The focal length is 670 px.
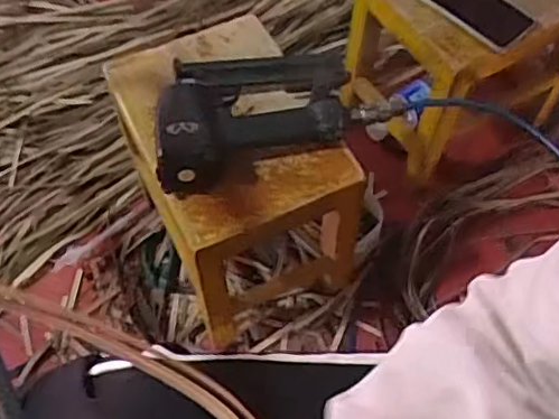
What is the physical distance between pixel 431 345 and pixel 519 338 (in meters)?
0.04

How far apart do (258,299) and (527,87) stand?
463 mm

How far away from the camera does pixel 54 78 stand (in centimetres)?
106.4

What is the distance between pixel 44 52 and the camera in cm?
112.9

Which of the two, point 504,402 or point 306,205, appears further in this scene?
point 306,205

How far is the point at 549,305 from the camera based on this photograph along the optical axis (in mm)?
304

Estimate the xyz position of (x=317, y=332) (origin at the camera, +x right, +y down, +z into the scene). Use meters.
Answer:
(0.050, 0.161, 0.875)

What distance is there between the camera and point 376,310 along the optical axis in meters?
0.89

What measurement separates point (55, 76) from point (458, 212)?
65.7cm

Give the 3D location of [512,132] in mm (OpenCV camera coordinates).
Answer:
(357, -118, 1017)

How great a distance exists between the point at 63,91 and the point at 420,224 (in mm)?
588

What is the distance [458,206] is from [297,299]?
27.3 centimetres

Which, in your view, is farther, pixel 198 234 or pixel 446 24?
pixel 446 24

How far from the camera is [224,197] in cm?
67.6

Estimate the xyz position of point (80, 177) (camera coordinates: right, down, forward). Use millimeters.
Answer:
(-294, -47, 995)

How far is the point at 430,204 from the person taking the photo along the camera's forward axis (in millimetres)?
961

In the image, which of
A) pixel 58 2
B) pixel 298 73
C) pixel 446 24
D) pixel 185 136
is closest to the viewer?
pixel 185 136

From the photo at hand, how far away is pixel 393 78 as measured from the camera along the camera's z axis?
3.590ft

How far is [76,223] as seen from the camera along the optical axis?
0.96 m

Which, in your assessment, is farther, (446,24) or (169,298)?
(169,298)

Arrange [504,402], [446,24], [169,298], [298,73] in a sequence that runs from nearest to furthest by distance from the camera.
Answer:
[504,402] → [298,73] → [446,24] → [169,298]

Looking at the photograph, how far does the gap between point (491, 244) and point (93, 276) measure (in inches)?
21.72

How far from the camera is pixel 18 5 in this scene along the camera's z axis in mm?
1239
